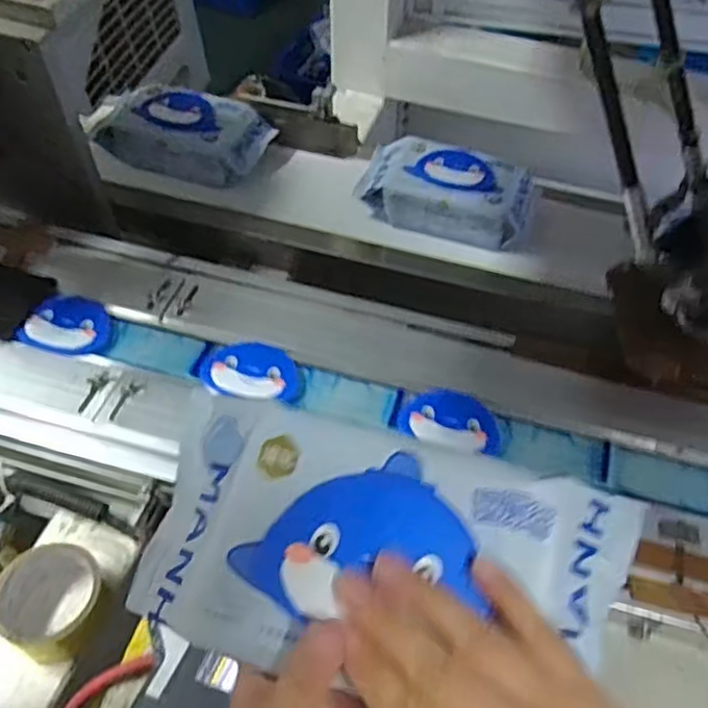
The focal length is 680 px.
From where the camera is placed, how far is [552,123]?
101.8cm

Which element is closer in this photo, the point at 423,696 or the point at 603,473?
the point at 423,696

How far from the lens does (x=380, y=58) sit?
1.057m

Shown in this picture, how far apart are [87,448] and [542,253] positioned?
1.762ft

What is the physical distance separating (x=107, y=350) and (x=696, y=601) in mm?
572

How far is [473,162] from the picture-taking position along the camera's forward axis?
821 millimetres

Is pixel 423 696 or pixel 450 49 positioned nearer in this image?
pixel 423 696

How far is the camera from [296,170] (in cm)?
92.3

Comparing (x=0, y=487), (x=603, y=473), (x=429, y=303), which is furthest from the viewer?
(x=429, y=303)

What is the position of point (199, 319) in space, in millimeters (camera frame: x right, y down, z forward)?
(-157, -36, 714)

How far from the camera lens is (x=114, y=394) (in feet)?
2.133

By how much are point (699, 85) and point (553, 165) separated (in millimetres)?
258

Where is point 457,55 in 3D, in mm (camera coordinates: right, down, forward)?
(158, -454, 1031)

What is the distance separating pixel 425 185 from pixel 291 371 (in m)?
0.295

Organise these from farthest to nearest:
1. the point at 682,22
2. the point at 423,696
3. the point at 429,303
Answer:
1. the point at 682,22
2. the point at 429,303
3. the point at 423,696

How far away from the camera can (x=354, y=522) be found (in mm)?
291

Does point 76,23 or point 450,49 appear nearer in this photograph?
point 76,23

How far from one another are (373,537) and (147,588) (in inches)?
4.70

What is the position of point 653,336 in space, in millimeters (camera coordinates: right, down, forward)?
(285, -16, 633)

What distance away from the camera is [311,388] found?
2.160 ft

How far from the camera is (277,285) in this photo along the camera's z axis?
2.498 feet

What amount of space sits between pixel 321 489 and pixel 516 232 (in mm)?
588

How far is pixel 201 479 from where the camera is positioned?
343 millimetres
